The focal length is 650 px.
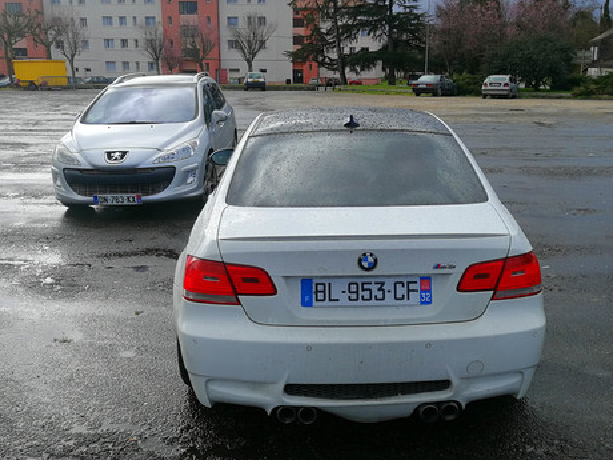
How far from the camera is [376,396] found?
8.95 feet

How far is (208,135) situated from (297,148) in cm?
516

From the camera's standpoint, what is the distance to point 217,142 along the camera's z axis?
30.0 feet

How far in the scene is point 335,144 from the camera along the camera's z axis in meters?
3.64

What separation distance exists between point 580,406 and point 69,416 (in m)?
2.61

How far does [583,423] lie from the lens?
317 centimetres

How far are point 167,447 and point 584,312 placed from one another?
3.14 metres

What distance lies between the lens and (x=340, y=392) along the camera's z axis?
273 centimetres

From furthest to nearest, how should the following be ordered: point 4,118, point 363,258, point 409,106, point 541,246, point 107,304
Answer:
1. point 409,106
2. point 4,118
3. point 541,246
4. point 107,304
5. point 363,258

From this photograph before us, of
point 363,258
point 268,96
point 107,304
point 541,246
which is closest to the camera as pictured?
point 363,258

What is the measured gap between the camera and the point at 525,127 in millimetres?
20798

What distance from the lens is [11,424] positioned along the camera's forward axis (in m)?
3.33

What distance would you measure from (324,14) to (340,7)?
193 cm

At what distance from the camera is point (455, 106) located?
32916 mm

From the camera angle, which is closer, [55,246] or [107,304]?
[107,304]

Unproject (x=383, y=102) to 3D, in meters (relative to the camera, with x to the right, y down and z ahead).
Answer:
(4.23, -7.07, 35.59)

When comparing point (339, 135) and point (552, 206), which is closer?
point (339, 135)

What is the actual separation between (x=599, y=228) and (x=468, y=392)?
5.25 m

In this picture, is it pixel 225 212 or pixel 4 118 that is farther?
pixel 4 118

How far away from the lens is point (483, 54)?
57617 millimetres

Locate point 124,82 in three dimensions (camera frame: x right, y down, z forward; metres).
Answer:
(-2.76, -2.25, 10.04)

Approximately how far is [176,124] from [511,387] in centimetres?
660

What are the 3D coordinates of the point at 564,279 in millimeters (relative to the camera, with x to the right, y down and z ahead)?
(2202, 422, 5447)
